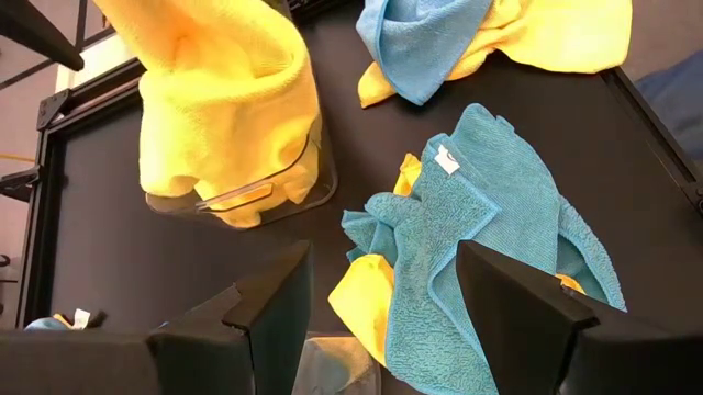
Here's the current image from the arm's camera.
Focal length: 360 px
how far should the hand go to the side and up or down to be in front of the blue towel at <415, 32>
Measure in centimetres. Roughly is fine. Answer in JSON. Positive means right and down.
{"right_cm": 5, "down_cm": -9}
is the gripper right of the white label at <443, 158>
Answer in JSON.
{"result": false}
Is it an upward or downward move in the gripper's image to point at the yellow towel at <565, 36>? Answer in JSON.
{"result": "up"}
How much further along its pointing direction must the tool tip go to reach the level of the blue towel at <415, 32> in centimetres? Roughly is fine. Answer in JSON.
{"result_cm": 29}
The yellow towel at <565, 36>, relative to the gripper: left side or right side? Answer in JSON.
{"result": "right"}
Would the yellow towel at <565, 36> remain out ahead of the end effector after it moves 50 cm forward? Answer in JSON.
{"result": false}
What's the depth to the white label at <443, 158> in centimetres? Roughly is fine. Answer in JSON.
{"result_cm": 29}
